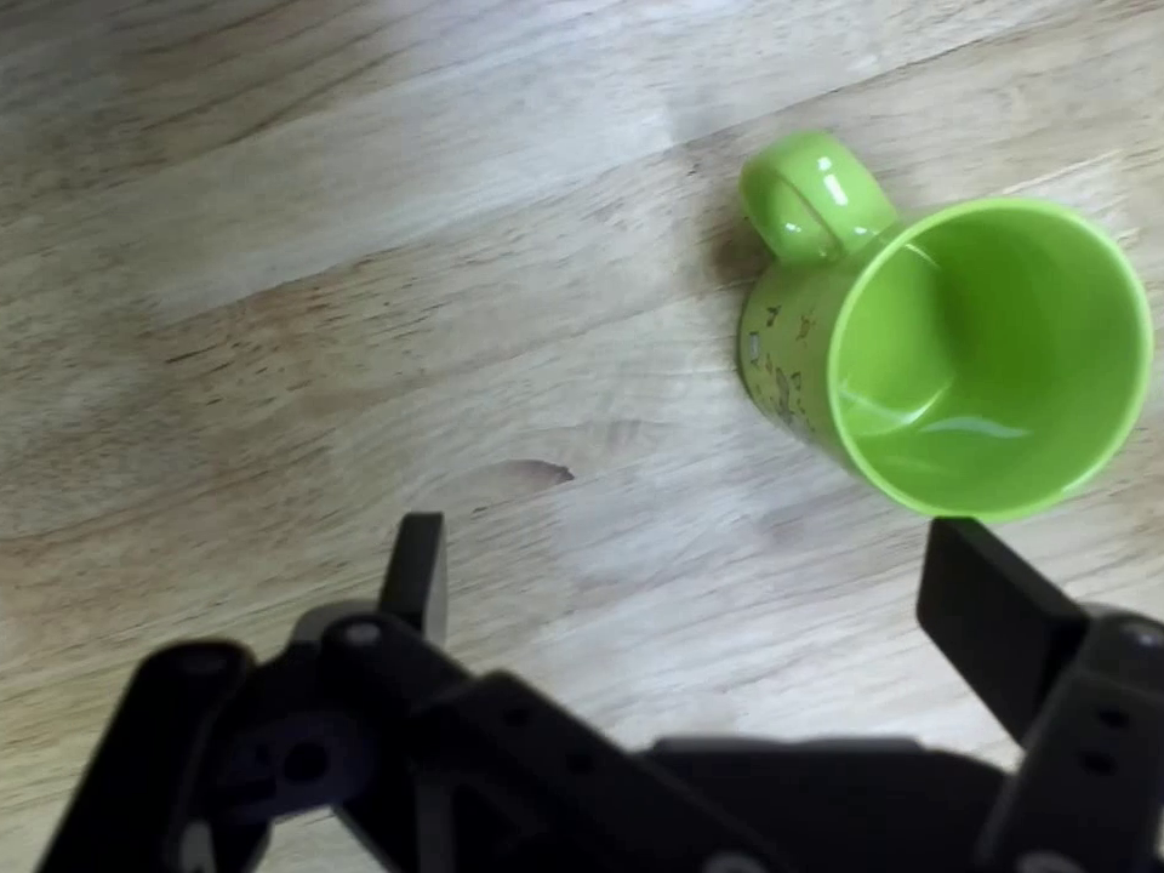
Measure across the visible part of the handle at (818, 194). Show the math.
Real span ≈ 3.7 cm
Endpoints: (760, 234), (862, 165)
Span in pixels = √((862 - 760)² + (234 - 165)²) = 123 px
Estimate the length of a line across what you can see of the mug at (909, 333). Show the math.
Real span ≈ 11.7 cm
Endpoints: (755, 286), (1140, 404)
Span in pixels = √((1140 - 755)² + (404 - 286)²) = 403 px
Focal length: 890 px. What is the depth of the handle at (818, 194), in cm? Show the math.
Depth = focal length × real span / span in pixels = 890 × 3.7 / 123 = 26.8 cm
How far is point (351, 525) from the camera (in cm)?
33.9
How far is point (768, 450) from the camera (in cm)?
33.5
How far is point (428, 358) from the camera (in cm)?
32.6
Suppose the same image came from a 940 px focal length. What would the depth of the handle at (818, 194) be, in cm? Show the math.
Depth = focal length × real span / span in pixels = 940 × 3.7 / 123 = 28.3 cm
